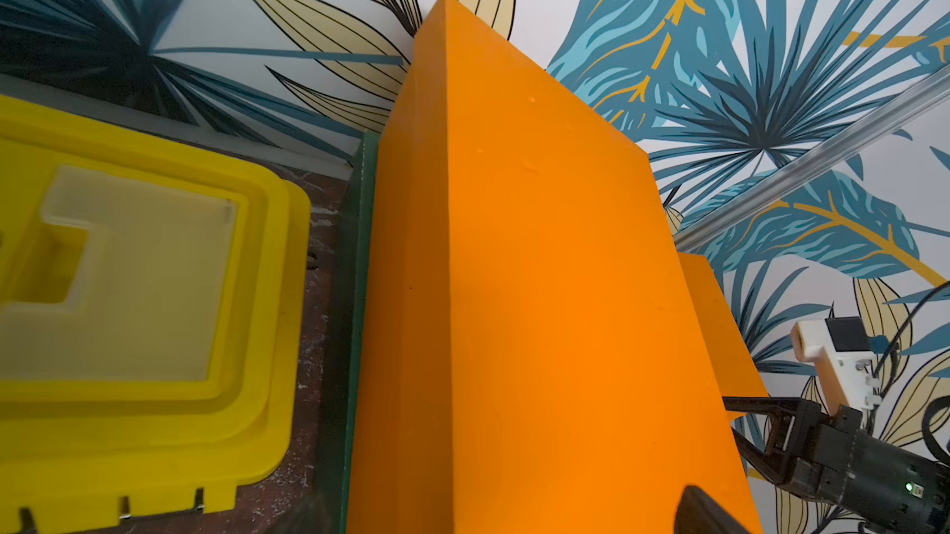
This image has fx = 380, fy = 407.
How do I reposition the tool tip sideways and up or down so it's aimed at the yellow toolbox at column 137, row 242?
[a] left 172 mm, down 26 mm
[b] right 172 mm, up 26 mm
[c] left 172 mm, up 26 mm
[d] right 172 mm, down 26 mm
c
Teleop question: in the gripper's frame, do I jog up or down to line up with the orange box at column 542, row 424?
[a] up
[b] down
b
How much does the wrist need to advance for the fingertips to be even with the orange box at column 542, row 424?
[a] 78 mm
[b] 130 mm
a
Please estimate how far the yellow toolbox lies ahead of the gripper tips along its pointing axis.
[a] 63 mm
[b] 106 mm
b
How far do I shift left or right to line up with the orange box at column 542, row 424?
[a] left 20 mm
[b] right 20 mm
b
